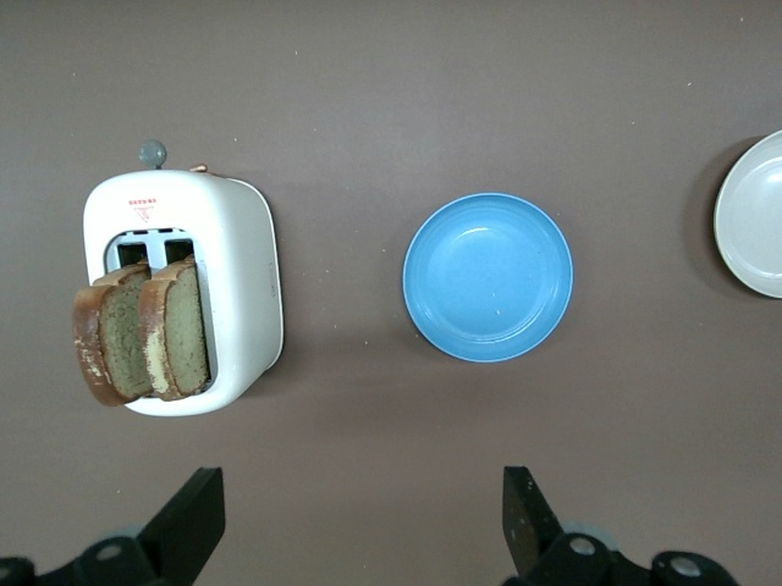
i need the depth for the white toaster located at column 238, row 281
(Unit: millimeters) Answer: approx. 426 millimeters
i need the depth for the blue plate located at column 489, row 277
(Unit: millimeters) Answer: approx. 565 millimeters
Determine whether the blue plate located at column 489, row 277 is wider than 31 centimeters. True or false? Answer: false
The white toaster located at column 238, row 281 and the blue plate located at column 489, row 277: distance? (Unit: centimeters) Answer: approx. 28.8 centimeters
